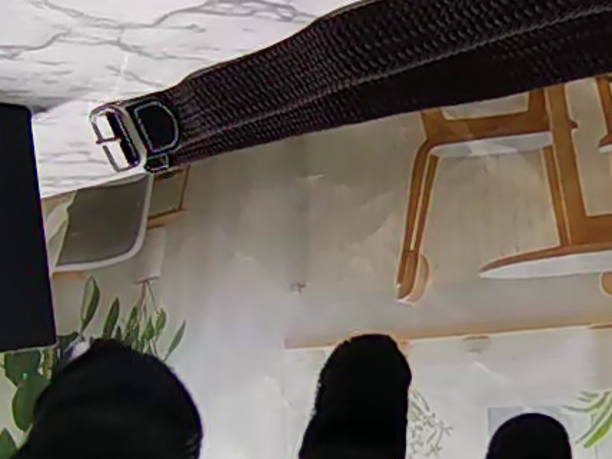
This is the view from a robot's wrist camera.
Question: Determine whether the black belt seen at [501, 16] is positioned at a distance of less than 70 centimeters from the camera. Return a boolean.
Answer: True

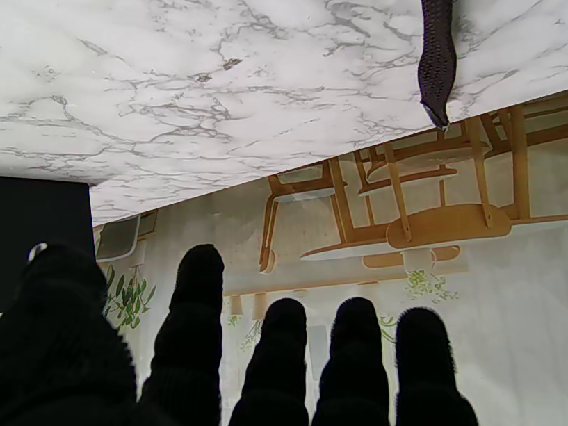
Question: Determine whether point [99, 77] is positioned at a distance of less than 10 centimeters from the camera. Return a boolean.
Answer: False

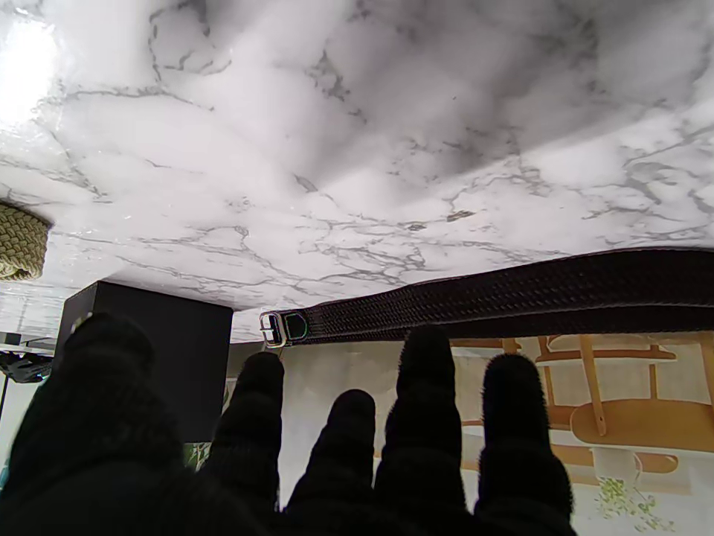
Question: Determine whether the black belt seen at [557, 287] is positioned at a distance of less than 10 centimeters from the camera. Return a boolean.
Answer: False

